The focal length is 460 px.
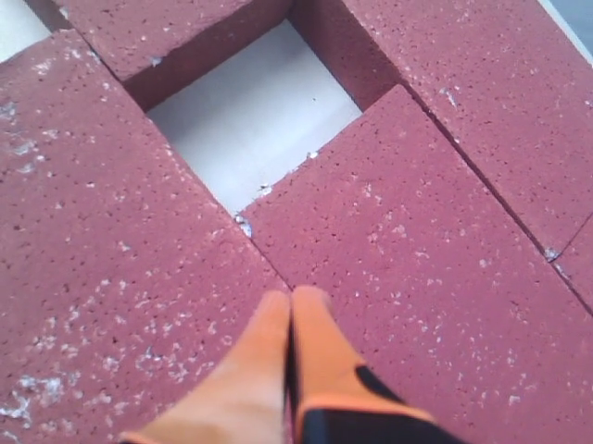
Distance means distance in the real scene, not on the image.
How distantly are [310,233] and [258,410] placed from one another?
149 mm

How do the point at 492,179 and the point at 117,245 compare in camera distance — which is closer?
the point at 117,245

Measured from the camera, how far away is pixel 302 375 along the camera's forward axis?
8.4cm

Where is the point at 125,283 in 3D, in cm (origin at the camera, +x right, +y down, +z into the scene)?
(-6.8, 3.3, 18.5)

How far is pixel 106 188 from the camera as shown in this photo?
19.0cm

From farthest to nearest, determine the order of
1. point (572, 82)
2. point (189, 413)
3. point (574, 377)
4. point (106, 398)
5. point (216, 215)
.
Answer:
1. point (572, 82)
2. point (574, 377)
3. point (216, 215)
4. point (106, 398)
5. point (189, 413)

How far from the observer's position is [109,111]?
196 millimetres

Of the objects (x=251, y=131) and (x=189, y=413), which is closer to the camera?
(x=189, y=413)

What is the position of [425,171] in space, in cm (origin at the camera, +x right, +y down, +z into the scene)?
(6.8, -1.6, 23.9)

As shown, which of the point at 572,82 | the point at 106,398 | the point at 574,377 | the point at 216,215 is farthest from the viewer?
the point at 572,82

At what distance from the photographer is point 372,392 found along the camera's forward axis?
7.3cm

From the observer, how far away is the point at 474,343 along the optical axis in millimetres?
226

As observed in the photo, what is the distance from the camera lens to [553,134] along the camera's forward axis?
0.879ft

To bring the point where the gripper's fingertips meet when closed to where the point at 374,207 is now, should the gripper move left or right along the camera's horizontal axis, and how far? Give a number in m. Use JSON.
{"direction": "right", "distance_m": 0.040}

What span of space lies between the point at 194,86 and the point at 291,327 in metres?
0.20

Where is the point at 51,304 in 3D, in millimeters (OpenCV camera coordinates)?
(-93, 39, 175)

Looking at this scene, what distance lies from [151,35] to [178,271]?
0.11 meters

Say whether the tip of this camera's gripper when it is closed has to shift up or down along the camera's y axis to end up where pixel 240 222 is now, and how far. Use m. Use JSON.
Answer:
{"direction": "up", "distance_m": 0.023}

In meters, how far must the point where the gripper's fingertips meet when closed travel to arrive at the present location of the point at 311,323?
0.03

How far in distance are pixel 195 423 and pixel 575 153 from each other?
279 mm

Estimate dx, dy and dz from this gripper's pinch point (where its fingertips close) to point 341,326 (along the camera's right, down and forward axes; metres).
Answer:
(0.021, 0.025, 0.088)

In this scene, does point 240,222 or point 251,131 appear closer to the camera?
point 240,222

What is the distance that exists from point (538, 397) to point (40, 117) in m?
0.27

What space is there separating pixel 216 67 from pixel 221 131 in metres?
0.04

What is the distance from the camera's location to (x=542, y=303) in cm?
24.2

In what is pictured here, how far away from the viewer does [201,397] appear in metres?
0.07

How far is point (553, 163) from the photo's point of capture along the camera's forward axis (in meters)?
0.26
